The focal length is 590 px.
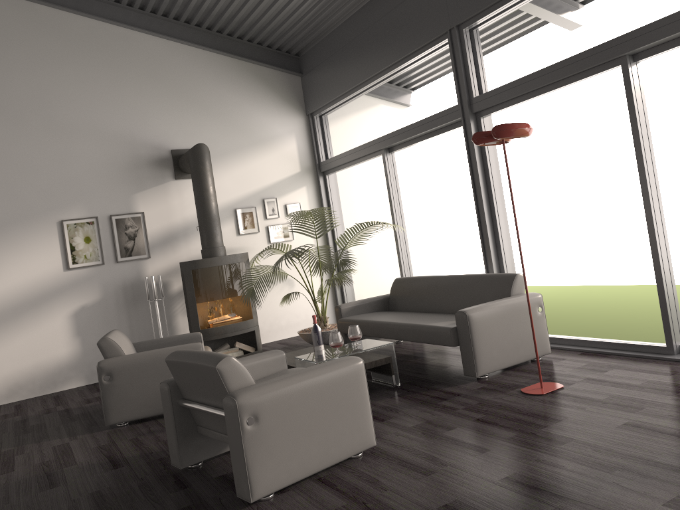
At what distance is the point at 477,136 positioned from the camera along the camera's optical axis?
3.98m

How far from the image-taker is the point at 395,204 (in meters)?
7.09

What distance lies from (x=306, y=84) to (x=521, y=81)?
156 inches

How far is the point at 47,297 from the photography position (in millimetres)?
6673

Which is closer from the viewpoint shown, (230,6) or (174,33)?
(230,6)

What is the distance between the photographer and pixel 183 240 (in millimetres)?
7478

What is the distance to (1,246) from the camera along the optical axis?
256 inches

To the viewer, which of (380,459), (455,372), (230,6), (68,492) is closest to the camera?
(380,459)

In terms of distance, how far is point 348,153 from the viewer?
7.70 m

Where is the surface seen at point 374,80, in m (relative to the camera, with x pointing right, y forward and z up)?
(0.41, 6.98, 1.80)

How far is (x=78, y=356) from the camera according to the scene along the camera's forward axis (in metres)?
6.78

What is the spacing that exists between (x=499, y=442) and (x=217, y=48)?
6475 mm

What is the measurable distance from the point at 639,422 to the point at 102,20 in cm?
706

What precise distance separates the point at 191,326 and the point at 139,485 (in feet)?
11.7

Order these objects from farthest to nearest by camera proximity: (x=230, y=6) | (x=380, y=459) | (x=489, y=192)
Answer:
(x=230, y=6) > (x=489, y=192) > (x=380, y=459)

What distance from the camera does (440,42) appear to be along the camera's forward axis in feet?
19.4

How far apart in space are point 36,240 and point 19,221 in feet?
0.90

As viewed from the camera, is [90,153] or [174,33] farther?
[174,33]

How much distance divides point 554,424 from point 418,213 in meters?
6.18

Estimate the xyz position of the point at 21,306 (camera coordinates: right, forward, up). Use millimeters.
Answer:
(-3538, 6539, -825)

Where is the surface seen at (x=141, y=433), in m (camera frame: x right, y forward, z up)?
(-1.48, 4.38, -1.50)

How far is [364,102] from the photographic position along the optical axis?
9004 mm

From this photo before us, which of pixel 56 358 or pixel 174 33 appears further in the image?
pixel 174 33
